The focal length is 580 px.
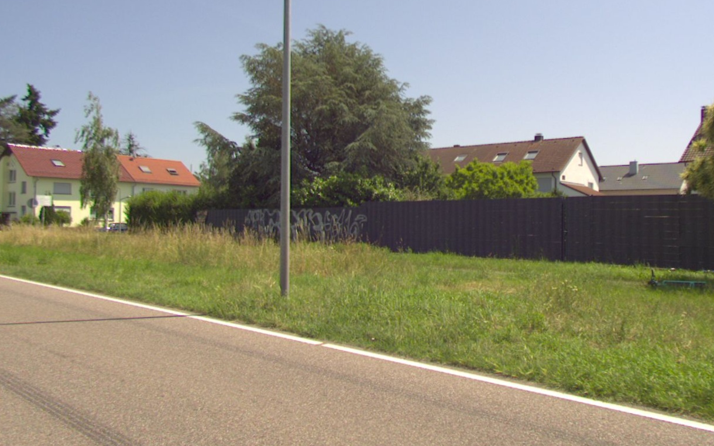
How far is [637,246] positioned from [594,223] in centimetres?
145

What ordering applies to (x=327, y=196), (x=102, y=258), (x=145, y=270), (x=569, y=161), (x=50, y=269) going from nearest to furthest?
(x=145, y=270) → (x=50, y=269) → (x=102, y=258) → (x=327, y=196) → (x=569, y=161)

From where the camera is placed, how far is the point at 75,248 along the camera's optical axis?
78.2ft

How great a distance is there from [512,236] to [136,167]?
238ft

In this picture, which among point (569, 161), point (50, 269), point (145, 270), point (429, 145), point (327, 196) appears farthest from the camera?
point (569, 161)

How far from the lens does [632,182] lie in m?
73.9

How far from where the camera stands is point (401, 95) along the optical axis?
111 feet

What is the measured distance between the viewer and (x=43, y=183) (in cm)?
7037

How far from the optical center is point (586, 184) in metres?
55.0

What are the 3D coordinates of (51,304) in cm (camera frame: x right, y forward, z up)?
(-532, 1076, -137)

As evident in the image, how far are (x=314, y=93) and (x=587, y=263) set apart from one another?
15839 mm

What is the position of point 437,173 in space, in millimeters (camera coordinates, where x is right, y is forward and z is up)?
(4342, 30934, 2576)

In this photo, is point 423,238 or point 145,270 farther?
point 423,238

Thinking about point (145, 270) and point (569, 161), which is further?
point (569, 161)

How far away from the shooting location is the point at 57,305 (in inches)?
411

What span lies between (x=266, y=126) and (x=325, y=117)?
6.41 metres

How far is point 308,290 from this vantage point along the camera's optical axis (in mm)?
10702

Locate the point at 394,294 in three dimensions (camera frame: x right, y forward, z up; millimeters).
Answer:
(664, 10084, -1197)

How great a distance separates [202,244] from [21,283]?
16.6 feet

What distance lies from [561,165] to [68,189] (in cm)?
5674

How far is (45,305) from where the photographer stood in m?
10.5

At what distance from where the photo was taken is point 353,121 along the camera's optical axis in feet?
92.3

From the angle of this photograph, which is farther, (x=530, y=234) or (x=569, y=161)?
(x=569, y=161)
